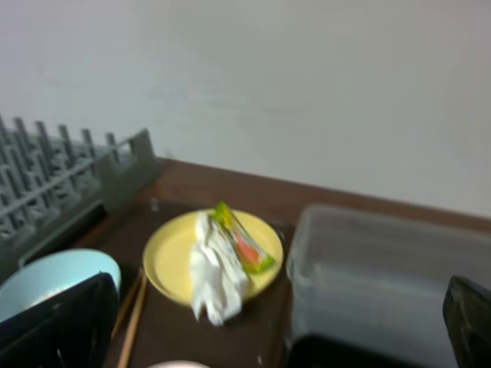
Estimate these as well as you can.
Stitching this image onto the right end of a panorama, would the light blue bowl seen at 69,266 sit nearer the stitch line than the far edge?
Yes
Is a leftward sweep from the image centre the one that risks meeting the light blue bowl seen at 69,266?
Yes
